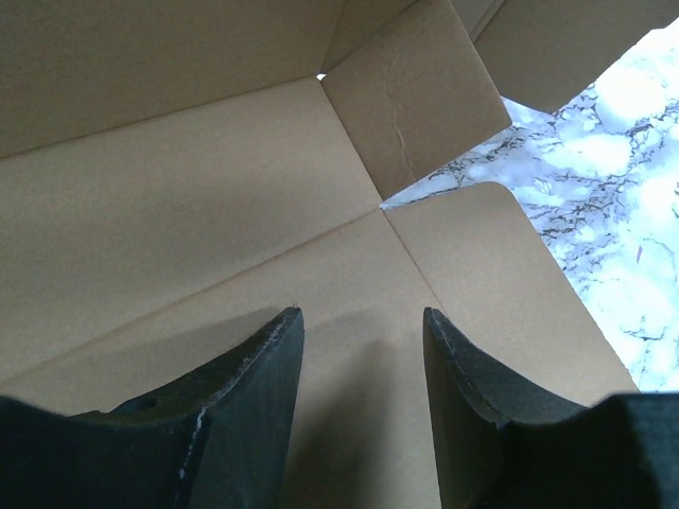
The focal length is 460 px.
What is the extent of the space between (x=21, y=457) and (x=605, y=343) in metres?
0.206

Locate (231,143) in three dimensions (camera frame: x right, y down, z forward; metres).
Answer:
(-0.038, -0.039, 0.168)

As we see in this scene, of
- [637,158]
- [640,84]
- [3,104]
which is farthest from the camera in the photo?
[640,84]

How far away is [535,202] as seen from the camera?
0.700ft

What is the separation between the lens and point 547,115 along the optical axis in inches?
9.41

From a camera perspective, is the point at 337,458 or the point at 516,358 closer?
the point at 337,458

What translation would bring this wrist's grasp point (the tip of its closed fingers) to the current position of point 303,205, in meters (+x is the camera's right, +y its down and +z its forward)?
(-0.020, -0.038, 0.021)

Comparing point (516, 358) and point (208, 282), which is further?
point (516, 358)

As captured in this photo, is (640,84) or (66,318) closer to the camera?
(66,318)

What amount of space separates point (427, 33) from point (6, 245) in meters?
0.145

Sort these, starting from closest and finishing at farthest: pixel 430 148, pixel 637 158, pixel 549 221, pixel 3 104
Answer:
pixel 3 104
pixel 430 148
pixel 549 221
pixel 637 158

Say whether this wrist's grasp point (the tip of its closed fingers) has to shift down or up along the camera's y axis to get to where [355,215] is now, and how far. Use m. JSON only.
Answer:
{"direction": "up", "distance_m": 0.035}

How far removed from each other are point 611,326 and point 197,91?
7.88 inches

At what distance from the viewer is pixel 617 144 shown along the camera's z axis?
25.1 cm

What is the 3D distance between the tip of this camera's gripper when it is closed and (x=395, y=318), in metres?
0.021

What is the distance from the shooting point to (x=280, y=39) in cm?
15.5

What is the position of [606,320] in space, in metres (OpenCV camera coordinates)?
(0.125, 0.031, 0.202)

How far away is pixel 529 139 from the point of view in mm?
227

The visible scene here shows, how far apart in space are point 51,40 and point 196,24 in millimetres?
35

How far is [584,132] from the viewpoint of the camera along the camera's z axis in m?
0.245

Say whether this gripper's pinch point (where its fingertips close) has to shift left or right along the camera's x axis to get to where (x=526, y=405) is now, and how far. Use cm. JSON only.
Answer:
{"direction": "right", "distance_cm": 2.2}

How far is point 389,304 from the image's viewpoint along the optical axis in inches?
6.54

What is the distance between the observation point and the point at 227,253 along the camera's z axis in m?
0.155

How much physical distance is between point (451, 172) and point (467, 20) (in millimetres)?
62

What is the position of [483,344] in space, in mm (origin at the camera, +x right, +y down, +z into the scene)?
(55, 34, 171)

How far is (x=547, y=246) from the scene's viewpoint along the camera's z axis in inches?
8.13

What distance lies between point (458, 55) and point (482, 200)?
0.065 meters
